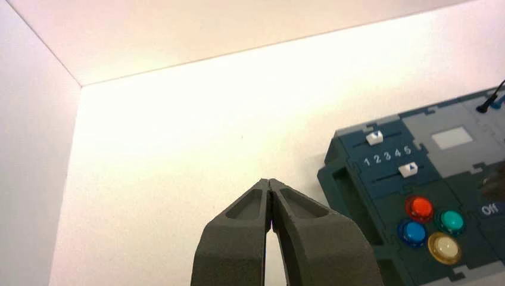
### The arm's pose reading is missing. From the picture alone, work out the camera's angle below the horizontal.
around 59°

